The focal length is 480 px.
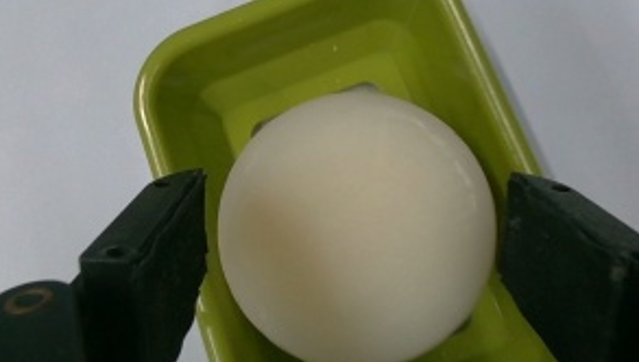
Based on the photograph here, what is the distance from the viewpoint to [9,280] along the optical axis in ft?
0.525

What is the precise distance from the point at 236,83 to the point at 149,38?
4.7cm

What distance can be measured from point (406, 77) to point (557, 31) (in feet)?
0.174

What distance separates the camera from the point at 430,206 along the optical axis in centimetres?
10.7

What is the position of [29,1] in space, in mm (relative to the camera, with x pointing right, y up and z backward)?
(-111, 69, -175)

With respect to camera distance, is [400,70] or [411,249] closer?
[411,249]

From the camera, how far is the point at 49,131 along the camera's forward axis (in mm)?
166

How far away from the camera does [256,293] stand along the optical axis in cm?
11.2

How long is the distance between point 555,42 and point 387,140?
84mm

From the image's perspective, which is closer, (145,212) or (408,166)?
(145,212)

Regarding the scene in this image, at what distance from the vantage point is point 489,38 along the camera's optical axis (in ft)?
0.514

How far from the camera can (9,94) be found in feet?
0.557

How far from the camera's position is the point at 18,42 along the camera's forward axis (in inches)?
6.79

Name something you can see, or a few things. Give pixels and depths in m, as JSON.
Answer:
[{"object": "white ball", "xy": [358, 232], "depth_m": 0.108}, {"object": "green container", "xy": [173, 77], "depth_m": 0.132}]

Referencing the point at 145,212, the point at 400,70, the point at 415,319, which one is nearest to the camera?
the point at 145,212

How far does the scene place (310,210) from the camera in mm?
110

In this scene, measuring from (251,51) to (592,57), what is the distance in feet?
0.356

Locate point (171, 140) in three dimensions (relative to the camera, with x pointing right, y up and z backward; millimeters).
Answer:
(-41, 11, -130)
